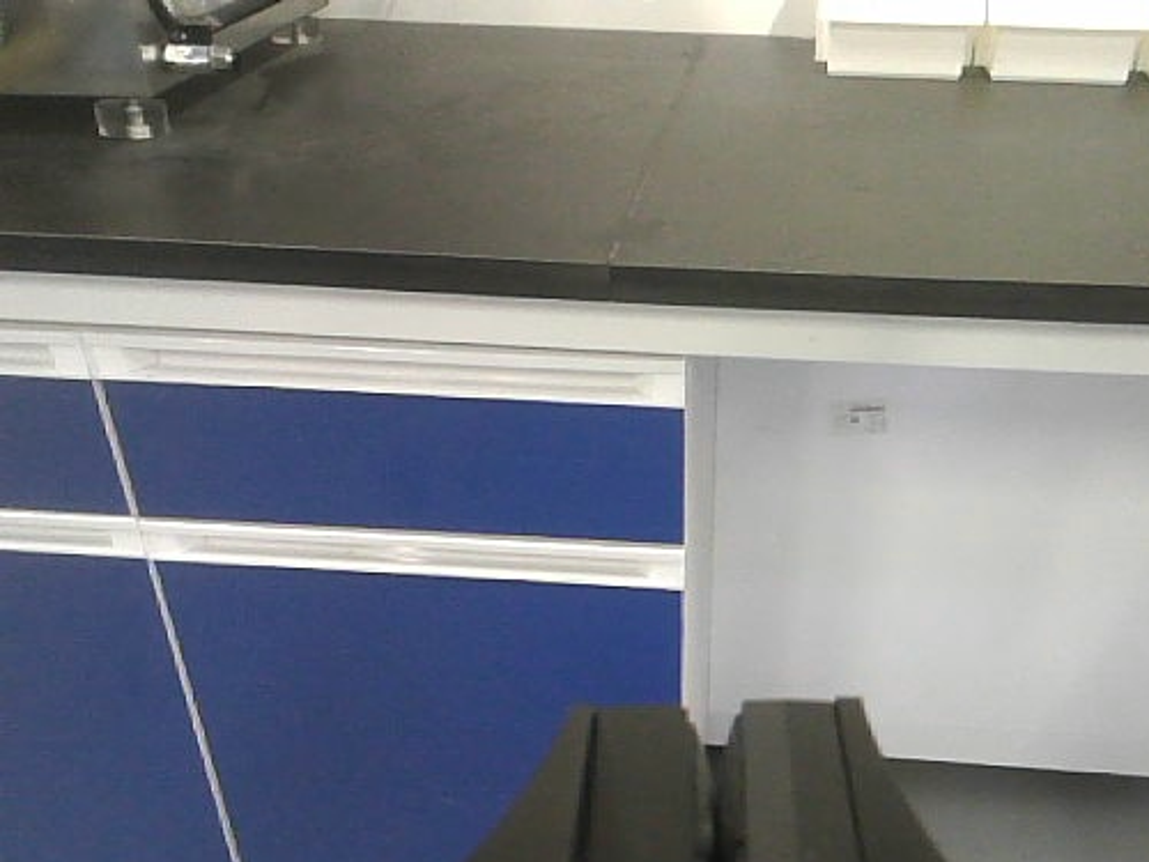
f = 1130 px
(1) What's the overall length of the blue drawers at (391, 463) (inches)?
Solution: Probably 15.2 inches.
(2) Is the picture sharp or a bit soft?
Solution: It is a bit soft and grainy, though the main shapes are still clear.
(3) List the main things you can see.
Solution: Dark countertop, blue drawers, pale panel, white boxy objects, metal equipment, black gripper fingers
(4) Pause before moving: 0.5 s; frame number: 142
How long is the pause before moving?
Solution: The pause before moving is 0.5 s.
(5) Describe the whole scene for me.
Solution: A dark worktop runs across the view, with blue-fronted drawers below it on the left and an open space with a pale panel on the right. Part of a metal device sits at the back left of the worktop, and some white boxy objects stand at the back right. Two dark gripper fingers point in from the bottom edge.
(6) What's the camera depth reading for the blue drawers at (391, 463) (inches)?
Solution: 30.7 inches from the camera.
